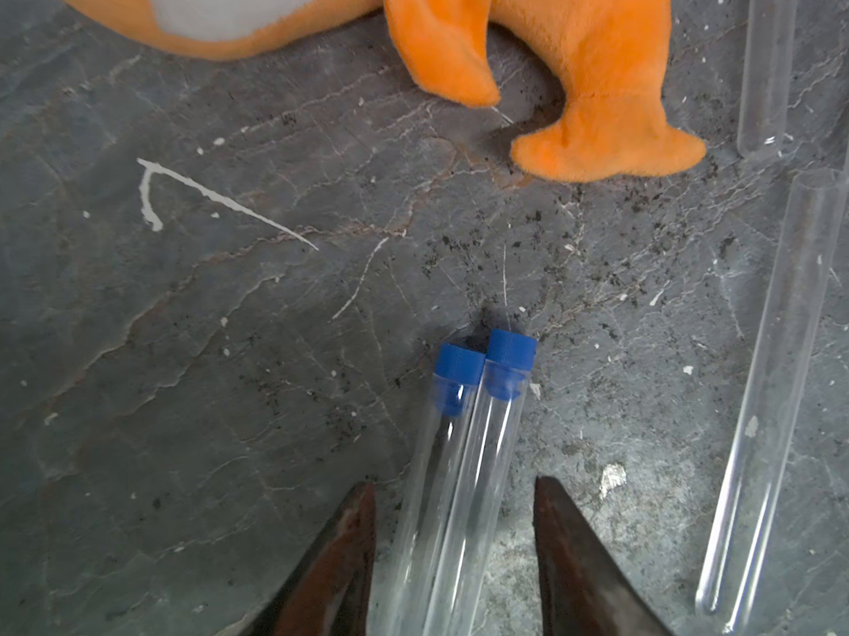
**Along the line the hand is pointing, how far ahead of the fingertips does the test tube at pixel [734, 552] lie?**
The approach-axis offset between the TCP and the test tube at pixel [734, 552] is 1.7 cm.

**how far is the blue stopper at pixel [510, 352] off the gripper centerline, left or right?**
Compared with the fingertips, the blue stopper at pixel [510, 352] sits off to the side by 1.8 cm to the right.

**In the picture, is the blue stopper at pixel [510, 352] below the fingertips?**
No.

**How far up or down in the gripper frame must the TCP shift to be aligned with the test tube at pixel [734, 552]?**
On the wrist cam picture, the test tube at pixel [734, 552] is away from where the fingers aim, vertically, by 4.8 cm down.

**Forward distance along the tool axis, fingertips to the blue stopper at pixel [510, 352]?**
The approach-axis offset between the TCP and the blue stopper at pixel [510, 352] is 4.0 cm.

